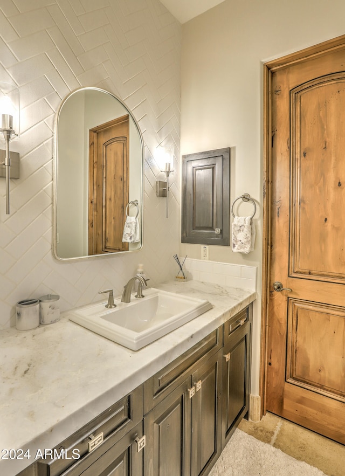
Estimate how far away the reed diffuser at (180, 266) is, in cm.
215.0
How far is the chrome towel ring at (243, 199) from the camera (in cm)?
185.5
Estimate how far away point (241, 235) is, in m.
1.81
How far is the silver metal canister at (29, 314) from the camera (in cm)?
117.2
